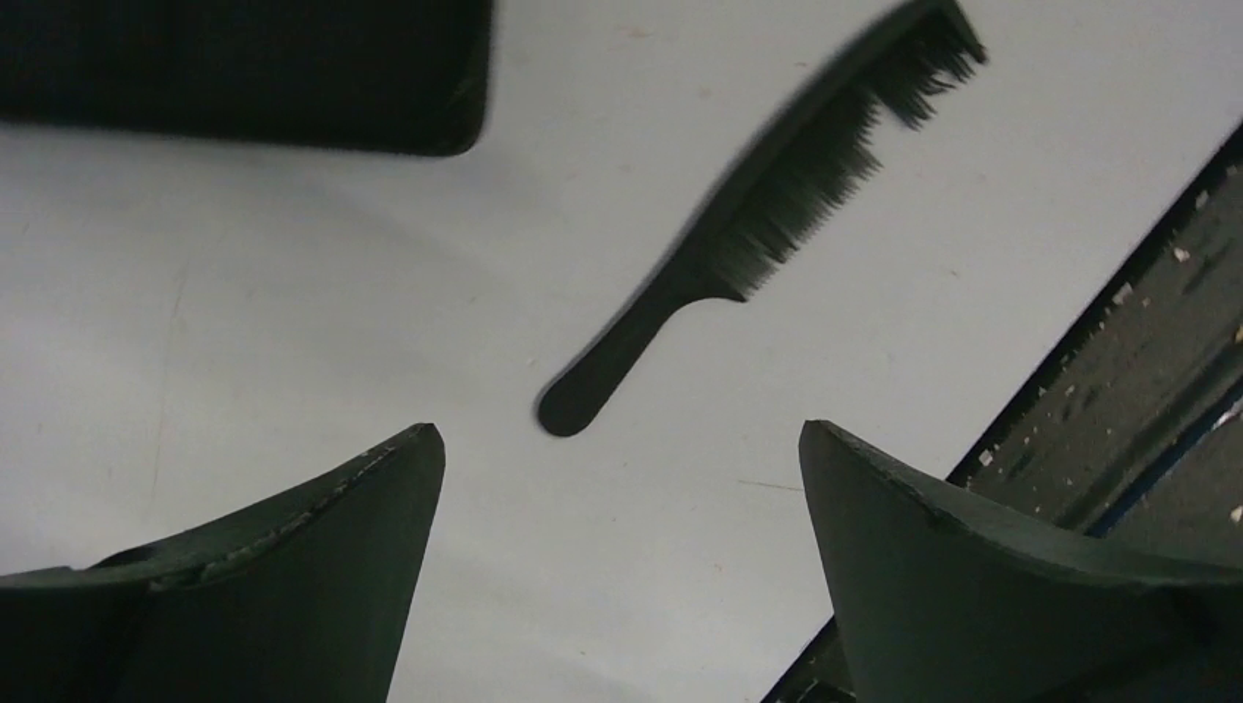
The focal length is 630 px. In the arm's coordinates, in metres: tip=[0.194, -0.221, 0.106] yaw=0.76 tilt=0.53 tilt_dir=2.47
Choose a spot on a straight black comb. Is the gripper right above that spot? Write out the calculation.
Straight black comb: pixel (796, 176)
Going straight down, the gripper lands at: (641, 315)
Gap right in the image ≈ 0.054 m
Gap up in the image ≈ 0.051 m
Image right, in the arm's axes = (cos(yaw), sin(yaw)) = (cos(0.76), sin(0.76)) = (0.725, 0.689)
Image up, in the arm's axes = (-sin(yaw), cos(yaw)) = (-0.689, 0.725)
Move = gap right · image right + gap up · image up = 0.054 · (0.725, 0.689) + 0.051 · (-0.689, 0.725) = (0.004, 0.074) m
Target = tip + move = (0.194, -0.221) + (0.004, 0.074) = (0.198, -0.147) m
Distance to move = √(0.004² + 0.074²) = 0.074 m
Lined up (within 0.02 m)? 0.074 ≥ 0.02, so no
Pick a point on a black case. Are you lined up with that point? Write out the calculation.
Black case: pixel (355, 73)
Going straight down, the gripper lands at: (641, 315)
Gap right in the image ≈ -0.085 m
Gap up in the image ≈ 0.083 m
Image right, in the arm's axes = (cos(yaw), sin(yaw)) = (cos(0.76), sin(0.76)) = (0.725, 0.689)
Image up, in the arm's axes = (-sin(yaw), cos(yaw)) = (-0.689, 0.725)
Move = gap right · image right + gap up · image up = -0.085 · (0.725, 0.689) + 0.083 · (-0.689, 0.725) = (-0.119, 0.002) m
Target = tip + move = (0.194, -0.221) + (-0.119, 0.002) = (0.075, -0.219) m
Distance to move = √((-0.119)² + 0.002²) = 0.119 m
Lined up (within 0.02 m)? 0.119 ≥ 0.02, so no
